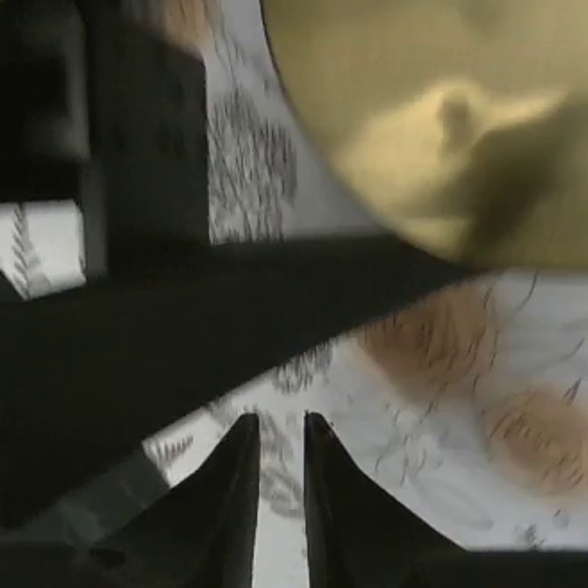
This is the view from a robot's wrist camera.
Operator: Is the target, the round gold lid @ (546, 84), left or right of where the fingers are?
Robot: right
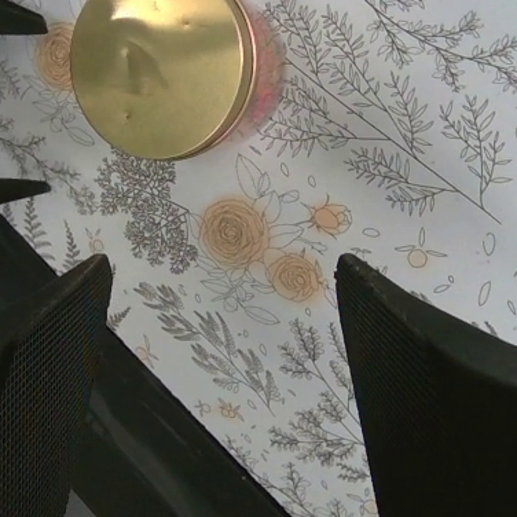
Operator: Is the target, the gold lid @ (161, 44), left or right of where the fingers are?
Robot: left
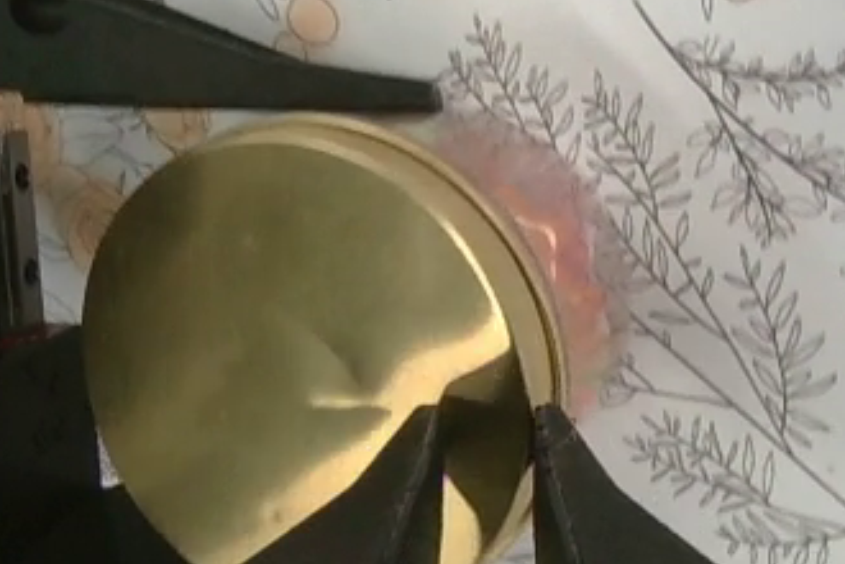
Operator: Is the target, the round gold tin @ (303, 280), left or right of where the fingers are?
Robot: left
